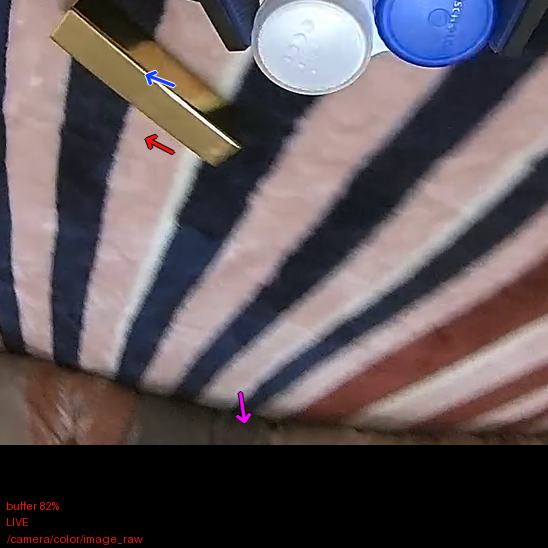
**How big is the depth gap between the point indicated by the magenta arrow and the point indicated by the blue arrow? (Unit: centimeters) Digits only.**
36.1

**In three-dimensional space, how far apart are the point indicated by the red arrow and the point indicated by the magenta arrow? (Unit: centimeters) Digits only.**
41.7

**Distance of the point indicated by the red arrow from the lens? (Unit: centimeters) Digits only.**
21.6

